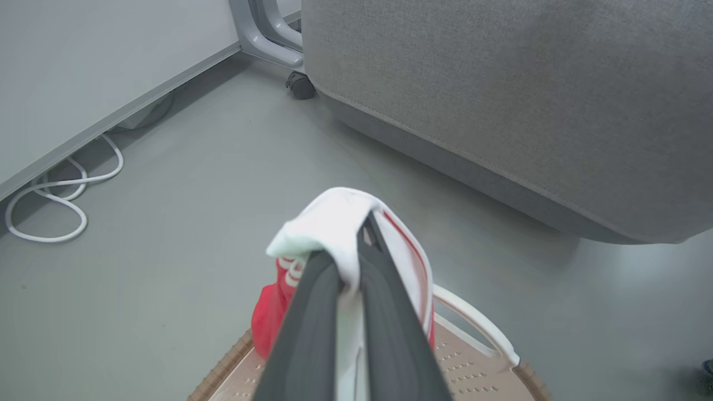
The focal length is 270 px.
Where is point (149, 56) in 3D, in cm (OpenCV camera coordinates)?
(-34.9, -22.8, 44.0)

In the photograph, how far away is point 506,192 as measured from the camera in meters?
0.373

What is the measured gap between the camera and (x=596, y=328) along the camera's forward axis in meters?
0.346

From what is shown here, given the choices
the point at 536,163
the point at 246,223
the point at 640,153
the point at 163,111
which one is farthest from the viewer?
the point at 163,111

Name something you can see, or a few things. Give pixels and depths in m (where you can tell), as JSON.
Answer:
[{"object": "clothing", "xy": [335, 223], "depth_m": 0.083}, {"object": "basket", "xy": [479, 317]}]

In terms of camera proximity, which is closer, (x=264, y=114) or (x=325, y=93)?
(x=325, y=93)

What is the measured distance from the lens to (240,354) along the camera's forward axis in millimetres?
196

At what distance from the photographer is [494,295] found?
37.1cm

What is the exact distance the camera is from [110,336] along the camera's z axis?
1.058 ft

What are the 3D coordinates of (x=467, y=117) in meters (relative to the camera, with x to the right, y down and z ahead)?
(0.129, -0.087, 0.315)

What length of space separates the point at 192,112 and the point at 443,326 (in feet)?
1.948

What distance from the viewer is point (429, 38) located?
28.2 cm

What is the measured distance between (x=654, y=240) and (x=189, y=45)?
75.1cm

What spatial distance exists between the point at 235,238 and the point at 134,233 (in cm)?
15.6

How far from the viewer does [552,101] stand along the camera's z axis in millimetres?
254

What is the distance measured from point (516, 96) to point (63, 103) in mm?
596

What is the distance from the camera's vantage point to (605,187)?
27.5 cm

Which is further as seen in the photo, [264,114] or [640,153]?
[264,114]
